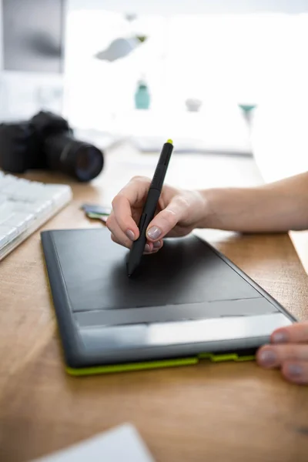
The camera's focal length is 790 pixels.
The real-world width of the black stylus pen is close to 11 mm.
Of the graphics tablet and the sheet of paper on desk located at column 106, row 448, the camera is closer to the sheet of paper on desk.
